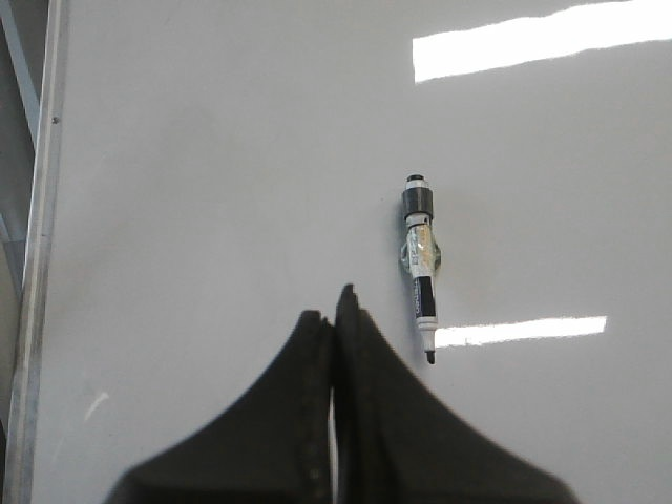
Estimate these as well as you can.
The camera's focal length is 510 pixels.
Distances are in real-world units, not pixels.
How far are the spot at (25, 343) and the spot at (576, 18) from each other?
51.6 centimetres
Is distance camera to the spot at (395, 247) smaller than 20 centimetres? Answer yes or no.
no
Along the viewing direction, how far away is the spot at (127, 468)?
36.9 centimetres
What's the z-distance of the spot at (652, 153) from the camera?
39.6 centimetres
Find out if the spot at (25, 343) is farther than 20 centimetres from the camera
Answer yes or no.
yes
